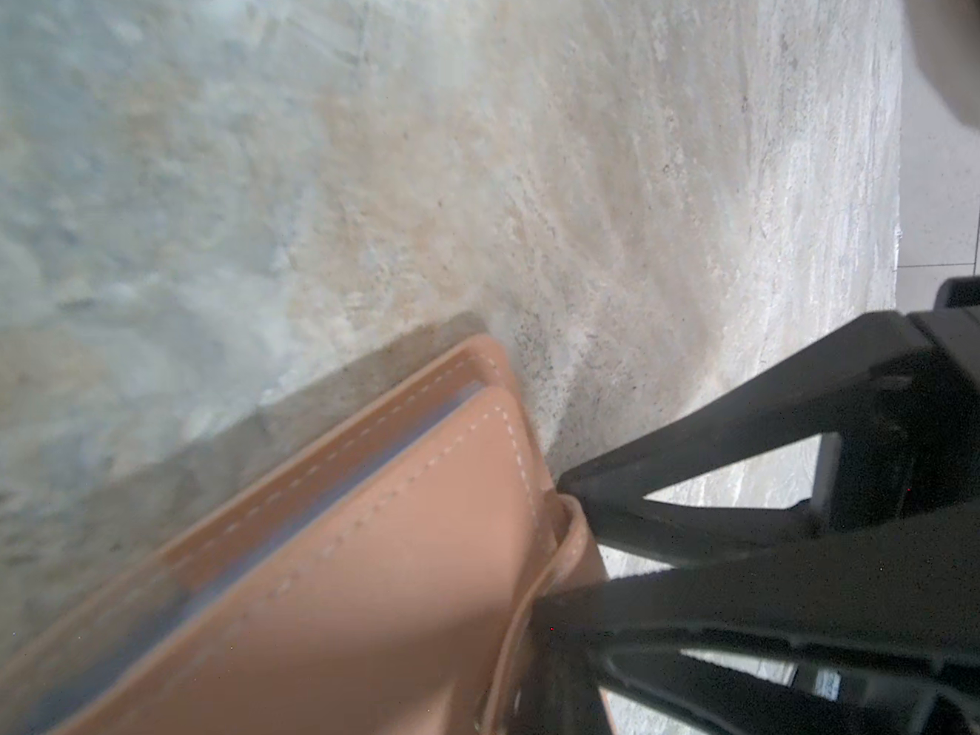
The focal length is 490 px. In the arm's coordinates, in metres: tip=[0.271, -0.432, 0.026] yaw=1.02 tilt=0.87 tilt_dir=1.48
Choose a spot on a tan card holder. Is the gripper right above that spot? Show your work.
Tan card holder: at (296, 664)
Spot straight below the gripper: (516, 651)
Gap right in the picture ≈ -0.040 m
Gap up in the picture ≈ 0.017 m (measured parallel to the ground, though from here the point appears below the landing spot)
Picture right, in the arm's axes = (cos(yaw), sin(yaw)) = (cos(1.02), sin(1.02)) = (0.523, 0.852)
Picture up, in the arm's axes = (-sin(yaw), cos(yaw)) = (-0.852, 0.523)
Move = gap right × picture right + gap up × picture up = -0.040 × (0.523, 0.852) + 0.017 × (-0.852, 0.523) = (-0.035, -0.025) m
Goal = tip + move = (0.271, -0.432) + (-0.035, -0.025) = (0.236, -0.457) m
Length of the move = √((-0.035)² + (-0.025)²) = 0.043 m
Lined up (within 0.02 m)? 0.043 ≥ 0.02, so no
